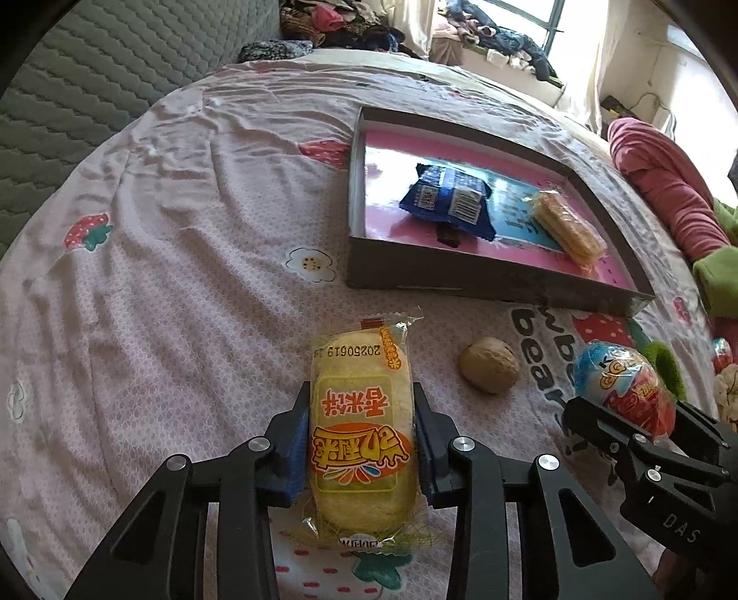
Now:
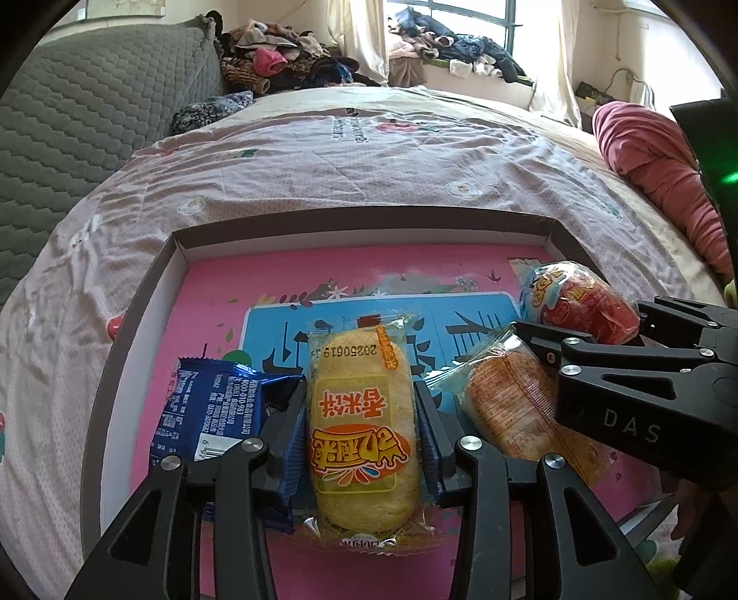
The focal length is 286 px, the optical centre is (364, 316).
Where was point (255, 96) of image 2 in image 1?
[313, 46]
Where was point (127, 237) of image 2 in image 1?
[276, 109]
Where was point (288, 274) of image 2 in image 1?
[438, 149]
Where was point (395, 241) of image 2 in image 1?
[489, 153]
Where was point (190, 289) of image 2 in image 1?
[374, 140]
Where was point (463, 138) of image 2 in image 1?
[509, 116]
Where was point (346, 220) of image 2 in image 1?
[467, 134]
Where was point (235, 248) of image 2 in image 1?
[401, 129]
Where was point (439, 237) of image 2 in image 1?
[511, 158]
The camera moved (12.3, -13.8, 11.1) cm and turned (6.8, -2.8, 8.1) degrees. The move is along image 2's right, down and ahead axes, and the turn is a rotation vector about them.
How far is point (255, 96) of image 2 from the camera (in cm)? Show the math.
Same point in image 1: (313, 46)
Lens distortion: too large to triangulate
Depth ≈ 102.3 cm
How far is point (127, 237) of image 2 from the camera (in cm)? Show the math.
Same point in image 1: (276, 109)
Lens distortion: too large to triangulate
Depth ≈ 22.4 cm
